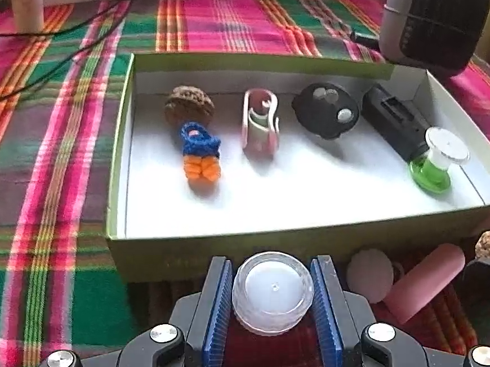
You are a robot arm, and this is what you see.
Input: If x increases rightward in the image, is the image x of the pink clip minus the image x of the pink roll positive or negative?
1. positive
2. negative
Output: 2.
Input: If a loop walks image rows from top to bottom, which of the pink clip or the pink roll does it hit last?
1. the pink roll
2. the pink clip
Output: 1.
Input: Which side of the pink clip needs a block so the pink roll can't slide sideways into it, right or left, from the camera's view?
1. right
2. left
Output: 1.
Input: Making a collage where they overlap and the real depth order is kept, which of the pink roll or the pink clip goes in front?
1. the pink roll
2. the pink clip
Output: 1.
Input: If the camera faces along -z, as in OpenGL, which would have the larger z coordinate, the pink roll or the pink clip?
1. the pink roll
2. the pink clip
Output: 1.
